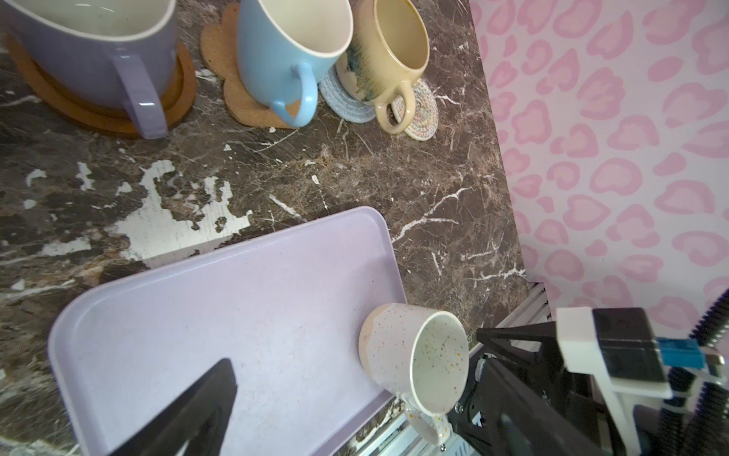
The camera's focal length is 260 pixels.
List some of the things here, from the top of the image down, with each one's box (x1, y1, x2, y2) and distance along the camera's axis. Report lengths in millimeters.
- light blue mug: [237, 0, 353, 128], 183 mm
- yellow mug: [335, 0, 429, 134], 257 mm
- cork coaster: [200, 3, 300, 129], 251 mm
- round wooden coaster: [6, 35, 197, 138], 224 mm
- woven round coaster: [319, 67, 376, 124], 335 mm
- woven round coaster: [390, 78, 439, 141], 418 mm
- light purple tray: [49, 207, 406, 456], 265 mm
- white speckled mug: [358, 304, 469, 445], 313 mm

